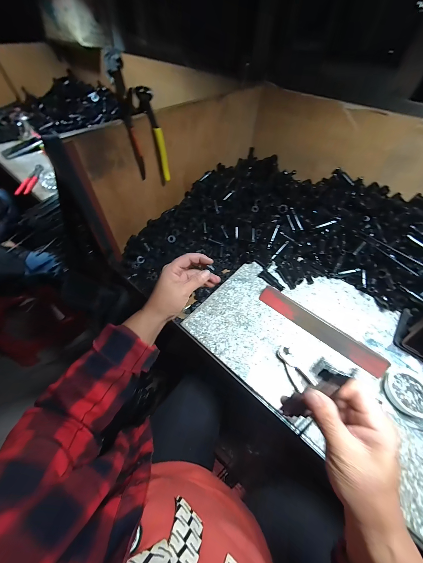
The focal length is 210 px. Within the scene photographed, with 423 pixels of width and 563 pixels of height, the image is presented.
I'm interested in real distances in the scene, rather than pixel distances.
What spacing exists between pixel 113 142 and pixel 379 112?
2.015 feet

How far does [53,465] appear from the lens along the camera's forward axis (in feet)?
0.730

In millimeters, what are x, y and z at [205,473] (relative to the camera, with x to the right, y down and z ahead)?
(-12, 372, 409)

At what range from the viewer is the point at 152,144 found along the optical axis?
17.59 inches

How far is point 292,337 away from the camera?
43.0cm

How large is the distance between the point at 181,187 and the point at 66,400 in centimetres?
52.3

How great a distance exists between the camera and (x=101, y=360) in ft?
0.990

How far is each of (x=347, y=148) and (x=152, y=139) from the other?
51.5 centimetres

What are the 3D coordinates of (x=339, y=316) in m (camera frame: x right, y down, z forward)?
(0.280, 0.078, 0.463)

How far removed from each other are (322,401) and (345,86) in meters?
0.924

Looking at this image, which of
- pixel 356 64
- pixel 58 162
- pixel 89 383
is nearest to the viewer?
pixel 89 383

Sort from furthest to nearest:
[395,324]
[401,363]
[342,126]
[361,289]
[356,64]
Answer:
[356,64]
[342,126]
[361,289]
[395,324]
[401,363]

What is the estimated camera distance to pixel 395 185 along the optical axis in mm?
547

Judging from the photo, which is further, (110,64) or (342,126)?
(110,64)

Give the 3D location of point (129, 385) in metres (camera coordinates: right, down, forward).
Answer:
(-0.128, 0.162, 0.328)

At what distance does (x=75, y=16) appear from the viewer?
0.883 m

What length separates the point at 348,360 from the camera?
0.402 meters

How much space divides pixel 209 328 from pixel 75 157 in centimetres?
38.0

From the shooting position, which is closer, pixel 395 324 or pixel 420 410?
pixel 420 410

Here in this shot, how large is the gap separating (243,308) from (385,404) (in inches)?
11.50

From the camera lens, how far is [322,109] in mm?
563

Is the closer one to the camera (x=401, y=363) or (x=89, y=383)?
(x=89, y=383)

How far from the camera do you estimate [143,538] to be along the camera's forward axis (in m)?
0.199
